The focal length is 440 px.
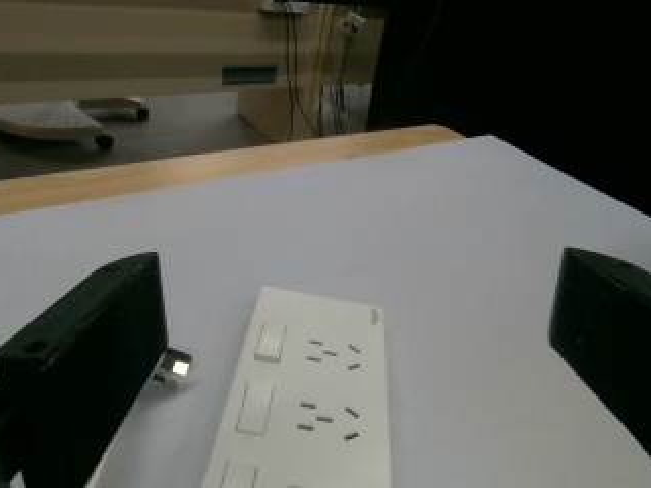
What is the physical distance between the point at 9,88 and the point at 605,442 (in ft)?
4.853

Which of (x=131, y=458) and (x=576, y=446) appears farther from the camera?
(x=576, y=446)

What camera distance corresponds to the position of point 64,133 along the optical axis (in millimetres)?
1616

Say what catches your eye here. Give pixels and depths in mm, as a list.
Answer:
- plug (173,367): 244 mm
- strip (308,401): 232 mm

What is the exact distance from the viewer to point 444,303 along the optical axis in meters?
0.354

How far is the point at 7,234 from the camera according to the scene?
330mm

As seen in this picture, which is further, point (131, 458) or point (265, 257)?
point (265, 257)

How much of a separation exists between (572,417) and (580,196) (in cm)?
37.3

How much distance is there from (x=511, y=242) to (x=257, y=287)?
10.46 inches

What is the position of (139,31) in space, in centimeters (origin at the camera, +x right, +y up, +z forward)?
(-54.6, 62.3, 126.9)

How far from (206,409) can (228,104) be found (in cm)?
231.7

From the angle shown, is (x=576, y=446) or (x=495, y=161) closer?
(x=576, y=446)

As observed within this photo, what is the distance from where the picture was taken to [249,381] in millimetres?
235

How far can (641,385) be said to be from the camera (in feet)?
0.250

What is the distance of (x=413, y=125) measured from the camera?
1433 millimetres

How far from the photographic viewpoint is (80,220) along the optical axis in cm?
35.9

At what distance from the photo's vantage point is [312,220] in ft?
1.375

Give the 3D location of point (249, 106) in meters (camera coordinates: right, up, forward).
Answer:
(-0.371, 0.665, 2.126)
